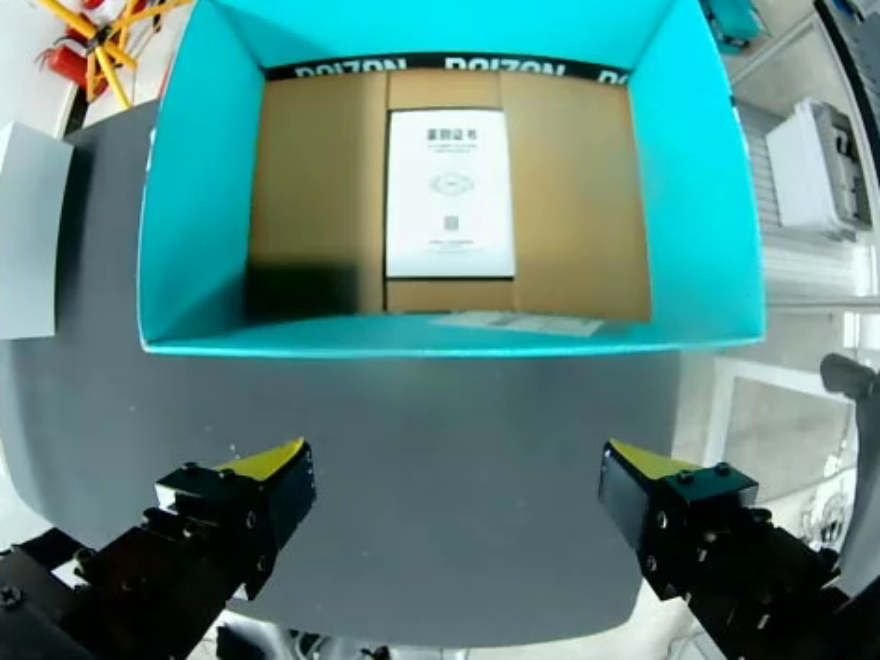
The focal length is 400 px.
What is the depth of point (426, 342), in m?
0.215
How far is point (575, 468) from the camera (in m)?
0.356
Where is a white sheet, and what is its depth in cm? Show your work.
Position in the image: (450, 196)
Endpoints: (389, 195), (510, 193)
Size in the image = sqrt((510 - 389)**2 + (195 - 193)**2) = 121 px
True size ~ 11.1 cm
Depth = focal length * true size / size in the image = 400 * 11.1 / 121 = 36.7 cm
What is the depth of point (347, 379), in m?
0.350
